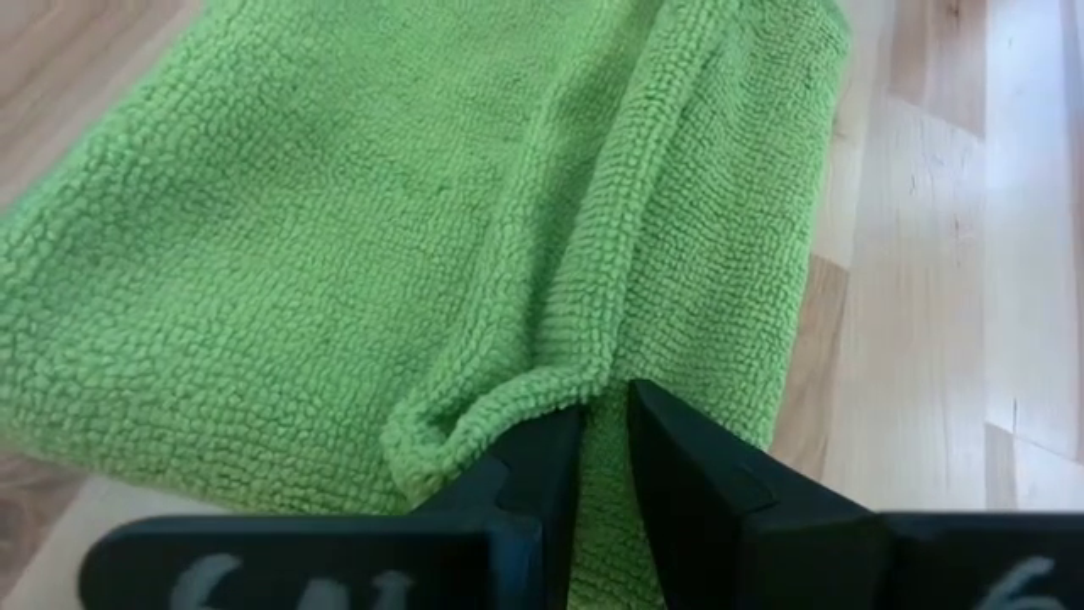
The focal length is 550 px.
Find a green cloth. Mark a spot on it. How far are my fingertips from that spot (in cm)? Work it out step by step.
Where the fingertips would meet: pixel (597, 406), depth ≈ 11.0 cm
Green cloth: pixel (424, 212), depth ≈ 12.4 cm
Forward = object depth - fingertip depth = 12.4 - 11.0 = 1.4 cm
Right of the fingertips ≈ -3.8 cm
Down from the fingertips ≈ -4.1 cm
Distance = √(forward² + right² + down²) = √(1.4² + (-3.8)² + (-4.1)²) = 5.8 cm
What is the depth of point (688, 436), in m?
0.079
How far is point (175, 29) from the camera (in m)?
0.124
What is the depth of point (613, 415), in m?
0.110
